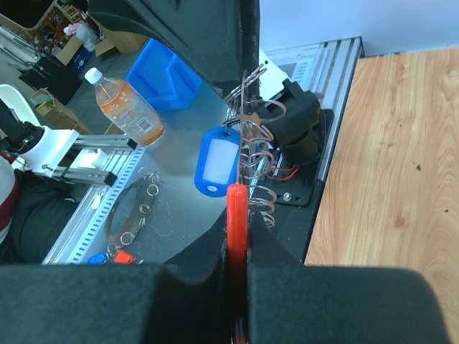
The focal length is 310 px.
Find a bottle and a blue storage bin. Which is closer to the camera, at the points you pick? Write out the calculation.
Bottle: at (126, 109), depth ~ 66.9 cm
Blue storage bin: at (158, 82), depth ~ 83.6 cm
Compare the depths: 66.9 < 83.6
Answer: bottle
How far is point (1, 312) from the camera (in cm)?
3.0
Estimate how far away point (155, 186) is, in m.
0.656
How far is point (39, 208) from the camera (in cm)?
82.3
